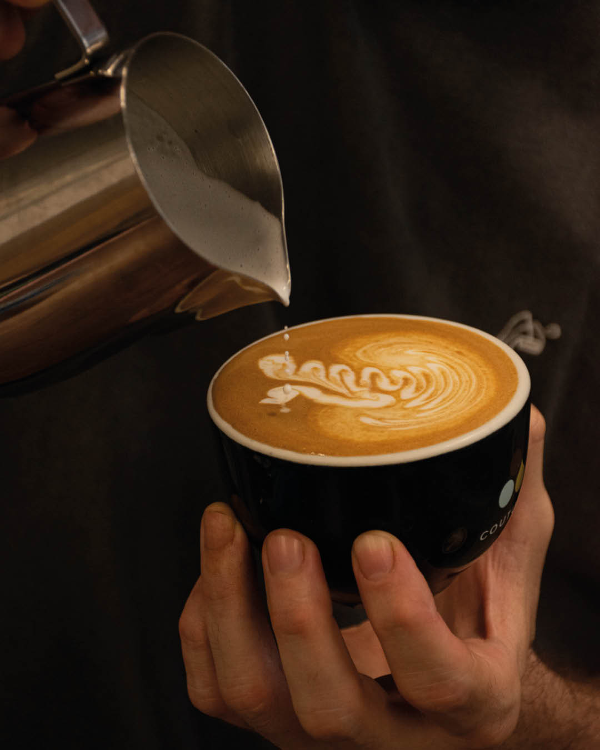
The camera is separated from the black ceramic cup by 31.2 cm.
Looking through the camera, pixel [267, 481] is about 32.3 cm away.
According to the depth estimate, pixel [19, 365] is 30.7 cm from the camera.
